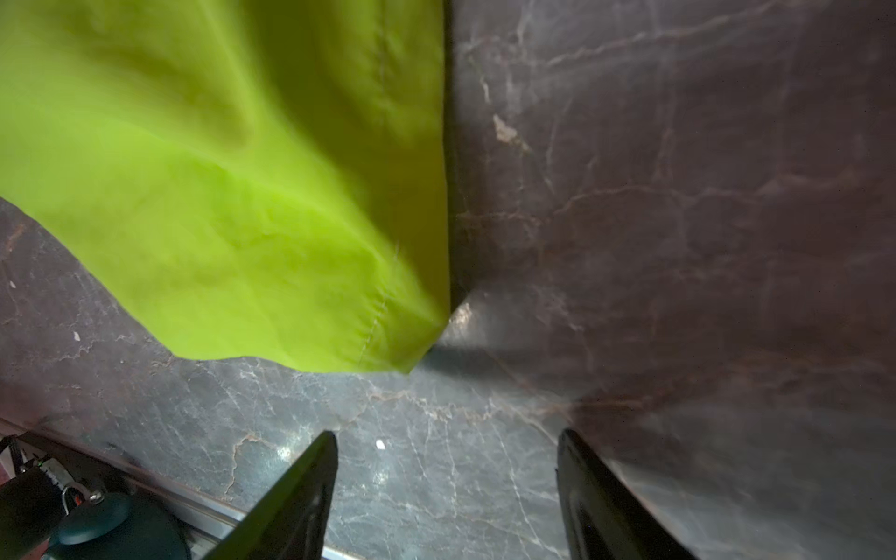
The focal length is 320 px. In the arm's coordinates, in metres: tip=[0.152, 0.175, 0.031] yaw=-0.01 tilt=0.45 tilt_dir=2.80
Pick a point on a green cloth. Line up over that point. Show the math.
Green cloth: pixel (222, 138)
Going straight down, the gripper lands at: (464, 403)
Gap right in the image ≈ -0.053 m
Gap up in the image ≈ 0.081 m
Image right, in the arm's axes = (cos(yaw), sin(yaw)) = (cos(-0.01), sin(-0.01)) = (1.000, -0.010)
Image up, in the arm's axes = (-sin(yaw), cos(yaw)) = (0.010, 1.000)
Move = gap right × image right + gap up × image up = -0.053 × (1.000, -0.010) + 0.081 × (0.010, 1.000) = (-0.052, 0.082) m
New position = tip + move = (0.152, 0.175) + (-0.052, 0.082) = (0.100, 0.257) m
Distance to move = √((-0.052)² + 0.082²) = 0.097 m
Lined up already (within 0.02 m)? 0.097 ≥ 0.02, so no
